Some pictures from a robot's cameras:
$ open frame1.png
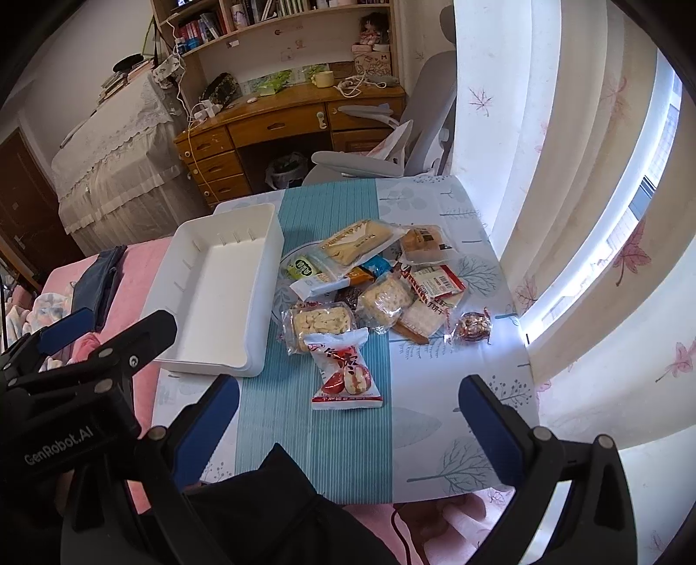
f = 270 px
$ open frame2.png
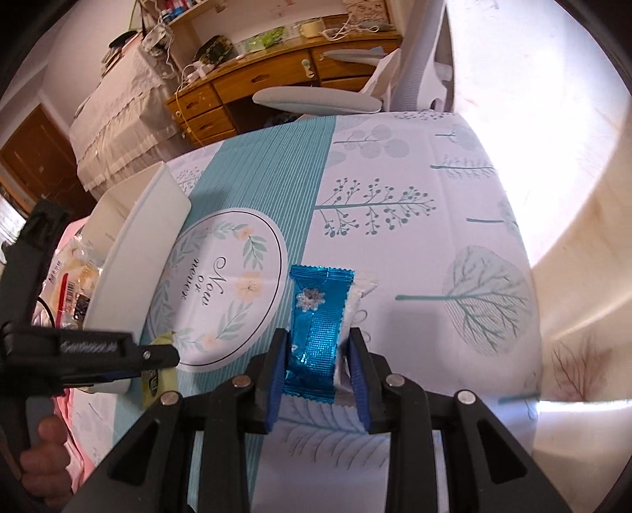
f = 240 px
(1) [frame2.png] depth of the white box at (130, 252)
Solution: about 22.0 centimetres
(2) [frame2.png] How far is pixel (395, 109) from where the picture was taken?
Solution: about 38.6 centimetres
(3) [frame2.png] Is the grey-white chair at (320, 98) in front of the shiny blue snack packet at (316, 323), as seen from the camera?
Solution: no
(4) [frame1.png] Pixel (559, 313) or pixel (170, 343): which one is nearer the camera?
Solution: pixel (170, 343)
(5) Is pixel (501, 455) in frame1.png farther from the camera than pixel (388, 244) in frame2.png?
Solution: no
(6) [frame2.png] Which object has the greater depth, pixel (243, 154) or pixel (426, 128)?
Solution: pixel (243, 154)
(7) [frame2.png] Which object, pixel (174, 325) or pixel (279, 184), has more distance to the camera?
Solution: pixel (279, 184)
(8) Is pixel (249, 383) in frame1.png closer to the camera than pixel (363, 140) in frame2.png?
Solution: no
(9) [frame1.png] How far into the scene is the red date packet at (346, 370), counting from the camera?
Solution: about 32.2 centimetres
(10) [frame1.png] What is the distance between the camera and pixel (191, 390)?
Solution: about 38.3 centimetres
